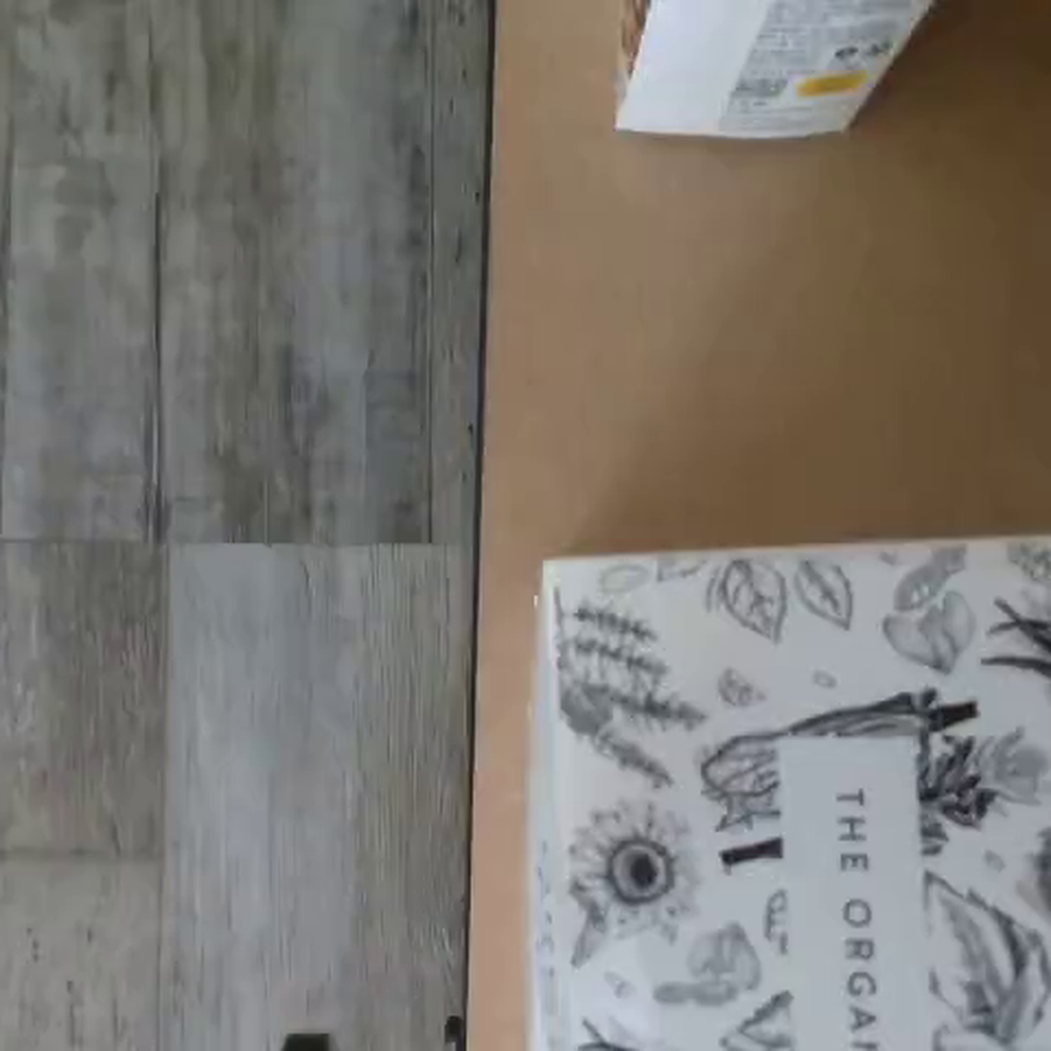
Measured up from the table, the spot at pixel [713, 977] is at 7.3in.
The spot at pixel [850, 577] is 7.2in above the table.
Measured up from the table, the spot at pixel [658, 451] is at 0.0in.
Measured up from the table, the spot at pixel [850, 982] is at 7.4in.
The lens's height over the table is 13.1in.
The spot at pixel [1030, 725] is 7.3in above the table.
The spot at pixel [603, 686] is 7.2in above the table.
